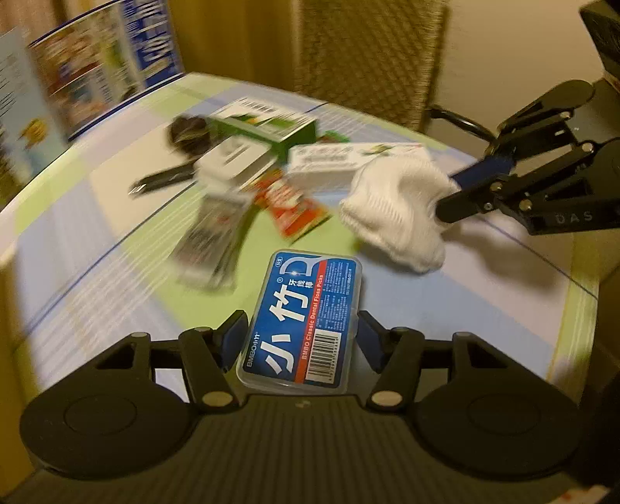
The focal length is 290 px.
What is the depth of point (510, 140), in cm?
15.5
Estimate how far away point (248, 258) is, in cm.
21.1
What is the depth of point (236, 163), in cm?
24.3
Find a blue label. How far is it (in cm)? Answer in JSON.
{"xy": [298, 338], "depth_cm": 13.4}
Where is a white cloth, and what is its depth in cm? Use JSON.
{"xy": [388, 207], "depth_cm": 15.8}
